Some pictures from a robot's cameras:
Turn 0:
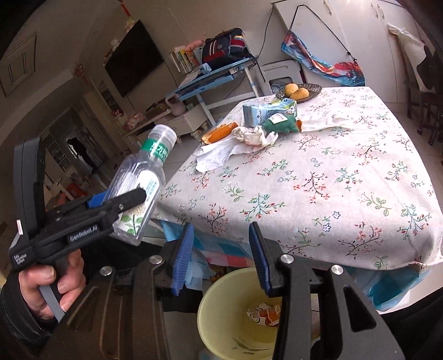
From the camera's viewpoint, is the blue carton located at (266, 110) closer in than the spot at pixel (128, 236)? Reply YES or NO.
NO
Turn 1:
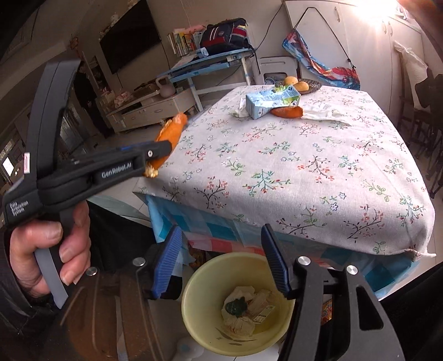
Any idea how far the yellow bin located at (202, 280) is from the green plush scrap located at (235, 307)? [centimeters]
about 16 centimeters
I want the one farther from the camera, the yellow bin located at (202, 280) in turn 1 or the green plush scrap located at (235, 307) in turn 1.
the green plush scrap
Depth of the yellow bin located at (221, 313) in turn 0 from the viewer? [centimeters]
about 34 centimeters
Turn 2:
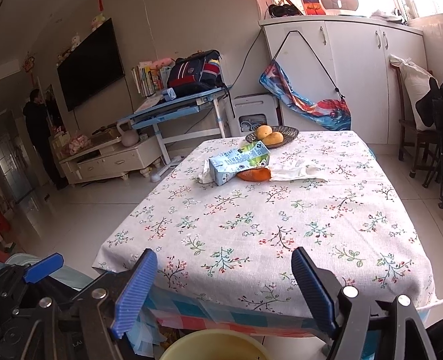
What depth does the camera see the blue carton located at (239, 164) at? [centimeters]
about 40 centimeters
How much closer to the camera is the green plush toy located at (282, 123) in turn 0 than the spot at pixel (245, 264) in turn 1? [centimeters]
6 centimeters
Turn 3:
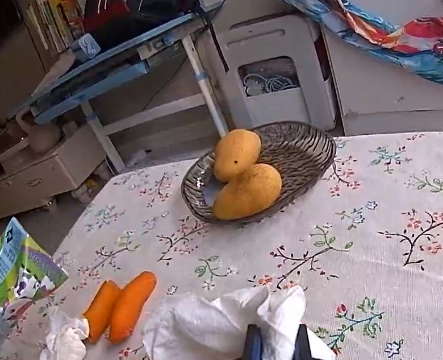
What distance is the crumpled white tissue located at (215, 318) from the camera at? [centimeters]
about 12 centimeters
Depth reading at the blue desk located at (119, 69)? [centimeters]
about 101 centimeters
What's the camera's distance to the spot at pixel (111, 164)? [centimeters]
about 166 centimeters
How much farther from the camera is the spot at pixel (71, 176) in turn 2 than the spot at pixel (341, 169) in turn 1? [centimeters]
204 centimeters
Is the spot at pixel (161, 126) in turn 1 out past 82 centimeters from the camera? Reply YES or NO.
YES
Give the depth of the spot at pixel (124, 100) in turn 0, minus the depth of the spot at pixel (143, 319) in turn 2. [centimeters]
195 centimeters
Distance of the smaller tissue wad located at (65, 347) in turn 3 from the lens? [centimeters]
about 23 centimeters
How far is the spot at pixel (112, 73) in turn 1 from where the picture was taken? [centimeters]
about 182 centimeters
